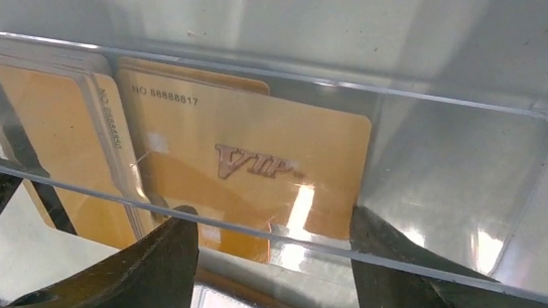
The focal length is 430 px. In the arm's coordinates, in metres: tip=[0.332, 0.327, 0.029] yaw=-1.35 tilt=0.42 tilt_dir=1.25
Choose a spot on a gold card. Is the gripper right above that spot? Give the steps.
Gold card: at (251, 156)
Going straight down, the gripper lands at: (274, 215)
Gap right in the picture ~ -0.009 m
Gap up in the picture ~ 0.020 m
Picture right, in the arm's axes = (cos(yaw), sin(yaw)) = (cos(-1.35), sin(-1.35)) = (0.219, -0.976)
Picture up, in the arm's axes = (-sin(yaw), cos(yaw)) = (0.976, 0.219)
Move = gap right * picture right + gap up * picture up = -0.009 * (0.219, -0.976) + 0.020 * (0.976, 0.219) = (0.018, 0.013) m
Goal = tip + move = (0.332, 0.327) + (0.018, 0.013) = (0.350, 0.340) m
Distance to move = sqrt(0.018**2 + 0.013**2) = 0.022 m
Lined up (within 0.02 m)? 0.022 >= 0.02, so no
